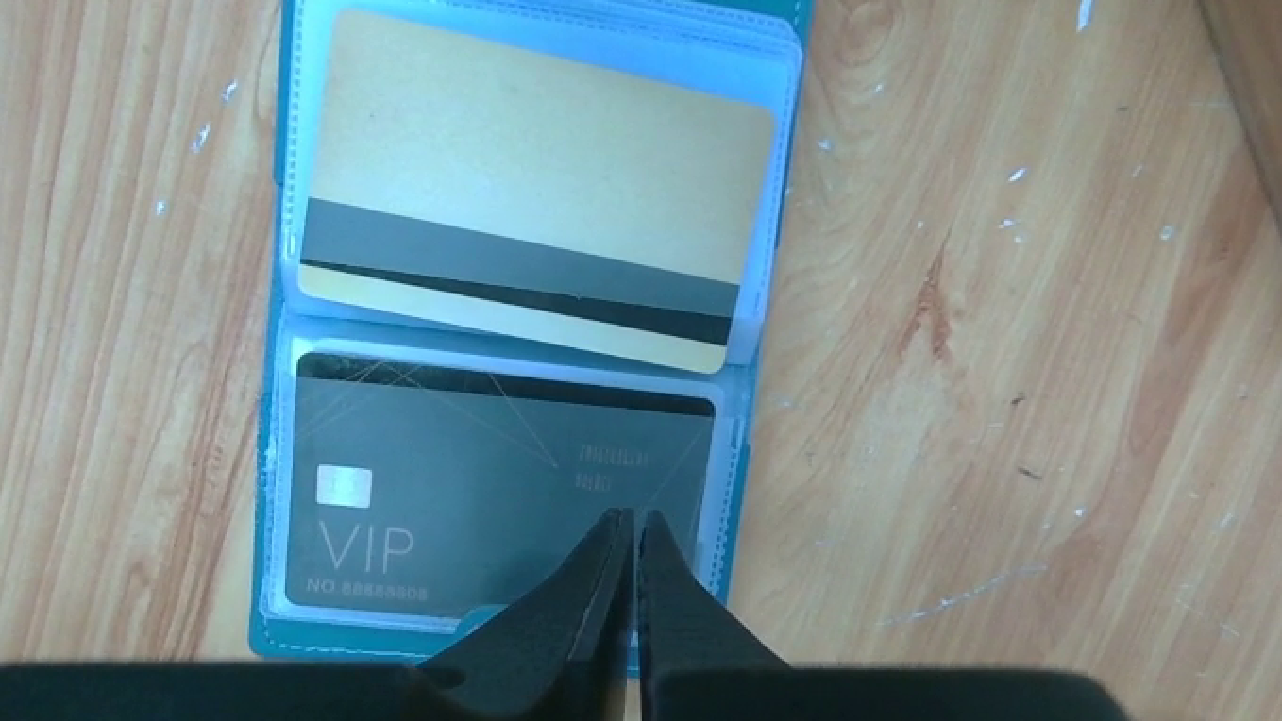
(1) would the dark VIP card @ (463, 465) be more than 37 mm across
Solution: Yes
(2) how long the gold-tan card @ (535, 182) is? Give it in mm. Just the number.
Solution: 85
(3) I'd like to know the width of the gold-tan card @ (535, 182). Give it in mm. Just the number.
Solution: 54
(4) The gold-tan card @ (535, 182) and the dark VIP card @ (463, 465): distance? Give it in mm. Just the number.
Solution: 59
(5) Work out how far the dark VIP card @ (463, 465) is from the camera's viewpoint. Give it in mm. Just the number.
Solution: 168
